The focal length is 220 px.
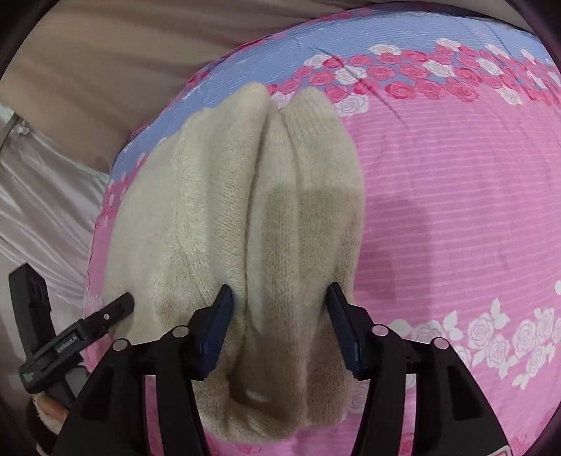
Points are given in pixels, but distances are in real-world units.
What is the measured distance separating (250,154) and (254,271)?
0.069m

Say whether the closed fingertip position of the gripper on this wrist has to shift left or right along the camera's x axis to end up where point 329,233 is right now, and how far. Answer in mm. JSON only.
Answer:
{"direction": "right", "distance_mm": 27}

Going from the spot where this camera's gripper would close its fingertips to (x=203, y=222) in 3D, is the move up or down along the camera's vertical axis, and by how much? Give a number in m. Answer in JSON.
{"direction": "up", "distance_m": 0.044}

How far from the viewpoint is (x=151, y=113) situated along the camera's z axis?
0.471 m

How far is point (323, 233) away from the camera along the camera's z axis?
11.7cm

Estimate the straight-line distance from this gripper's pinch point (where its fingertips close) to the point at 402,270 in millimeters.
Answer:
98

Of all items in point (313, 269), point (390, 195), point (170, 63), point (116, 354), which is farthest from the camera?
point (170, 63)

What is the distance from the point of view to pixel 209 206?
0.128 m

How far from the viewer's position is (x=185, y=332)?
7.4 cm

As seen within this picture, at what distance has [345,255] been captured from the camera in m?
0.118

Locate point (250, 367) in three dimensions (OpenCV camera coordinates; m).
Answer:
(-0.017, 0.080, 0.112)

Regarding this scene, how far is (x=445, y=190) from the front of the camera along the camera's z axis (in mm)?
143

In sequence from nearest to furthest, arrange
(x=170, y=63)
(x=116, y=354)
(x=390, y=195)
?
1. (x=116, y=354)
2. (x=390, y=195)
3. (x=170, y=63)

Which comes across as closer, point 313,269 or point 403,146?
point 313,269

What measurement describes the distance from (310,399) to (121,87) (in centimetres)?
68.9

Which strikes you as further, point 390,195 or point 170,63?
point 170,63

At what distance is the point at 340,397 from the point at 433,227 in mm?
143

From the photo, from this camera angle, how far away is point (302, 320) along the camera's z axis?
0.348 ft

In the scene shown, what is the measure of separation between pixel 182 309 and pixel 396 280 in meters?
0.158

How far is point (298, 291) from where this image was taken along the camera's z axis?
0.107 meters

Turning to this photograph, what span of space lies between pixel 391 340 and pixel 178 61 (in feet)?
1.956

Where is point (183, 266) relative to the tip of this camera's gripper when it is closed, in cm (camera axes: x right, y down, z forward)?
(-6.4, -1.5, 0.2)

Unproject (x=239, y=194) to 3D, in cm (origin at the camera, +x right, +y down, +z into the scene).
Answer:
(-2.2, -2.2, 12.0)

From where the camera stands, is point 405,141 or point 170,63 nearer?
point 405,141

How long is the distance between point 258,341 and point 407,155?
19.5 centimetres

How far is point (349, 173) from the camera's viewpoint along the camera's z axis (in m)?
0.123

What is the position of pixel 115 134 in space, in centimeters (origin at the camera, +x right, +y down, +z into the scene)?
(-49.5, -30.1, 46.2)
